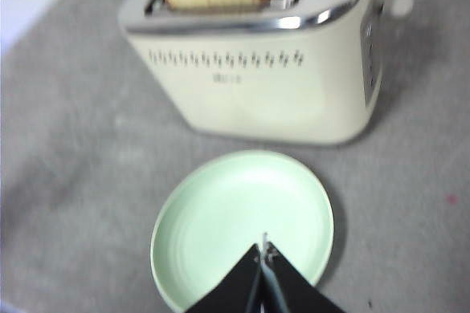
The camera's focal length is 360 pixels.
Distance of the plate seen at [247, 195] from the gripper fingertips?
29.3 cm, roughly.
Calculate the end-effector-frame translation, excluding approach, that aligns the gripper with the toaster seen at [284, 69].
Just 2.0 cm right and 4.9 cm up.
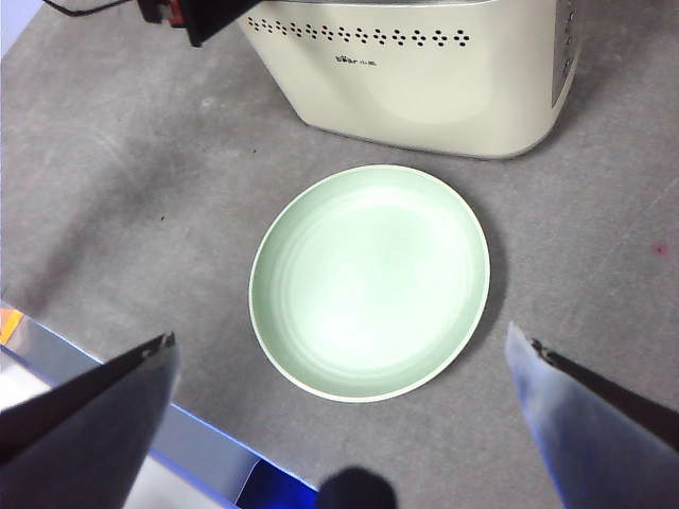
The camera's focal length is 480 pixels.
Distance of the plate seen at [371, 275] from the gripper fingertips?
27.0 cm, roughly.
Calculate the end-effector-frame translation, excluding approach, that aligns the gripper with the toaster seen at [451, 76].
Just 6.9 cm right and 6.6 cm up.
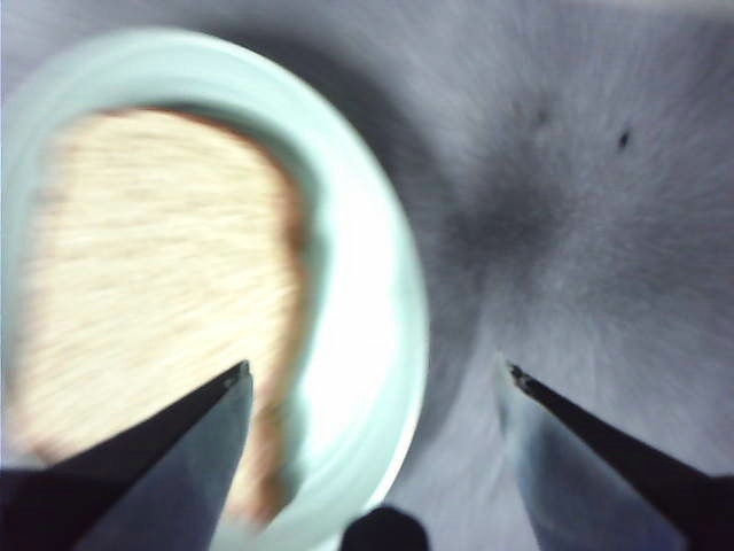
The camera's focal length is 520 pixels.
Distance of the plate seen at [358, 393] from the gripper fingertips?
5.4 cm, roughly.
